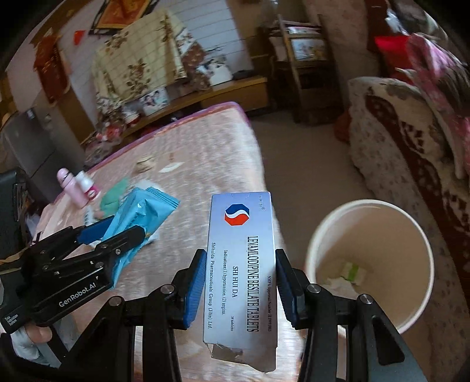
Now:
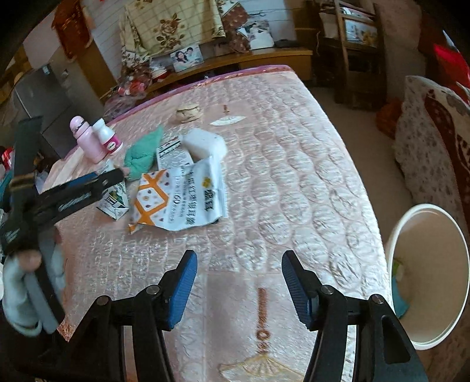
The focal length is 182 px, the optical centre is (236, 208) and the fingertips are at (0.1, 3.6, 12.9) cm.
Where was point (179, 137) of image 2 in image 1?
[133, 188]
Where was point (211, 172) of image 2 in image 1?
[145, 213]
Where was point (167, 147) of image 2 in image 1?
[126, 195]
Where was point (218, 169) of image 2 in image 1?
[150, 210]
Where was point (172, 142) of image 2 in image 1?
[129, 190]
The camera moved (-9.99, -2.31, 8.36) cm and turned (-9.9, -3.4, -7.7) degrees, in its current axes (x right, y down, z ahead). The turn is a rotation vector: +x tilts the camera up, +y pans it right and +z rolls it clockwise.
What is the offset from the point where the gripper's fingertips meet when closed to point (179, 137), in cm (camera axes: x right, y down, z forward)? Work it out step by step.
Same point in image 1: (133, 188)
Lens distortion: too large to triangulate
Depth by eye ≈ 27.2 cm
Right of the camera ≈ -9.5 cm
Down from the camera ≈ -11.7 cm
Offset = (right, down, depth) − fingertips = (-9.5, -11.7, 27.2) − (0.1, 3.6, 12.9) = (-9.6, -15.3, 14.3) cm
Would closing now pinch that exact spot? no
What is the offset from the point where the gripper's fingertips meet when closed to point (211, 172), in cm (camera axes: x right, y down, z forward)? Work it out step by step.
Same point in image 1: (145, 213)
Lens distortion: too large to triangulate
Depth by eye ≈ 19.5 cm
Right of the camera = (x − centre x) × depth / focal length = (211 − 236) × 19.5 / 182 = -2.7 cm
Down from the camera = (y − centre y) × depth / focal length = (172 − 208) × 19.5 / 182 = -3.9 cm
Offset = (right, down, depth) − fingertips = (-2.7, -3.9, 19.5) − (0.1, 3.6, 12.9) = (-2.8, -7.5, 6.6) cm
Would closing now pinch that exact spot? no
